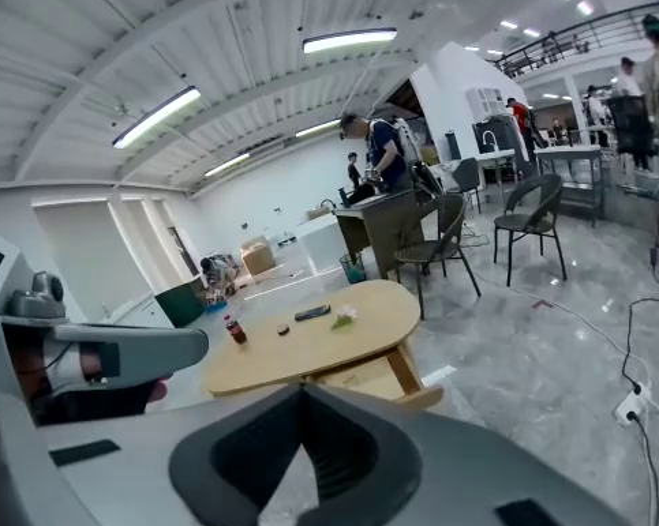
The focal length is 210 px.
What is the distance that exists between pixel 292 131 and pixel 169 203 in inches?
137.84

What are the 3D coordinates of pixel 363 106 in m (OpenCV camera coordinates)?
(0.908, -3.882, 4.599)

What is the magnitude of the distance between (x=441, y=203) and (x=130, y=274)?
416.5 cm

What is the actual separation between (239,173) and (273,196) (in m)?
1.087

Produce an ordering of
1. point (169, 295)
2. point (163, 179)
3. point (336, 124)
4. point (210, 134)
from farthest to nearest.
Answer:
1. point (336, 124)
2. point (163, 179)
3. point (210, 134)
4. point (169, 295)

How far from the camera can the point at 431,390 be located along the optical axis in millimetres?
472

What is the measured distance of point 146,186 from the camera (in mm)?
3219

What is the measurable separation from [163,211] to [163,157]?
1504 mm

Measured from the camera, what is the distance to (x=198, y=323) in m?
2.699

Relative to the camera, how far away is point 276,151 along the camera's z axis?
16.109 ft

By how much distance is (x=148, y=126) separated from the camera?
162.0cm

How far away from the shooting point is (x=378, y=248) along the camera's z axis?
1617 mm

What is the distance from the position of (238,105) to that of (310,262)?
2604 millimetres

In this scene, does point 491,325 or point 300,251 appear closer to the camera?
point 491,325

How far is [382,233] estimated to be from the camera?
1589 mm

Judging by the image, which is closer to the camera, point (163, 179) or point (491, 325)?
point (491, 325)

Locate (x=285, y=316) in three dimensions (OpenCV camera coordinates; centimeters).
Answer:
(-22.3, 27.6, 101.9)

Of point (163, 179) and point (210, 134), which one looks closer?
point (210, 134)

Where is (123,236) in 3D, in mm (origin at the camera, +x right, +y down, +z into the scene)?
(-3452, -564, 2548)

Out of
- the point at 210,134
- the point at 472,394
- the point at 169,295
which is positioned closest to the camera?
the point at 472,394

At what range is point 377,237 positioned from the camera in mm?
1590

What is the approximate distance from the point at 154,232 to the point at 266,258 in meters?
2.527

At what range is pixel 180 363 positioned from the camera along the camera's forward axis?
4.02 inches
